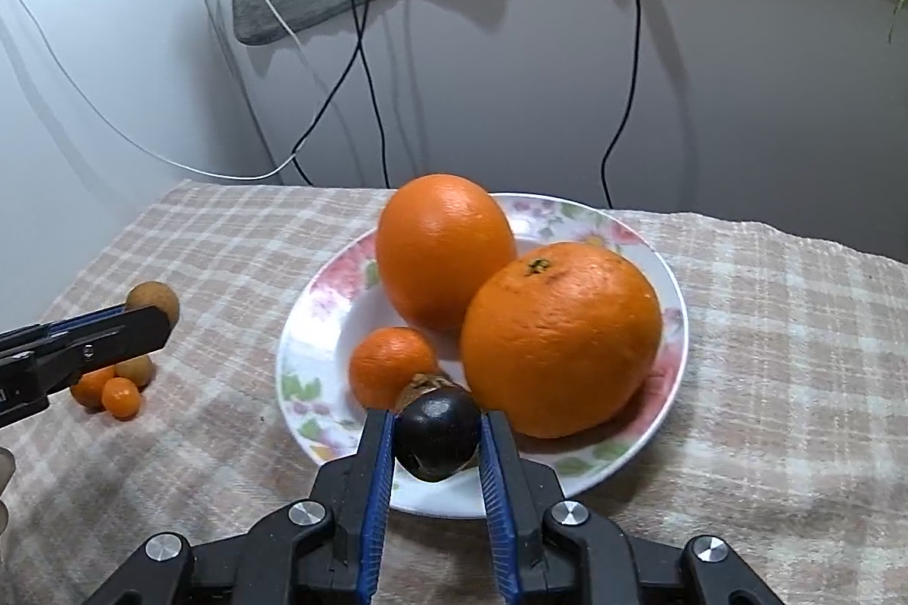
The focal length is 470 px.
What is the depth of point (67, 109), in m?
0.36
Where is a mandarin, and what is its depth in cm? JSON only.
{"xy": [392, 366], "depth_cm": 18.1}
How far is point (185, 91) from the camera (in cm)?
48.8
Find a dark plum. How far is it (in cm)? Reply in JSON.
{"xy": [437, 434], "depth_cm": 11.1}
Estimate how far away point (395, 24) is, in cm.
41.3
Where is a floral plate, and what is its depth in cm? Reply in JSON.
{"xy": [672, 312], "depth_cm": 17.5}
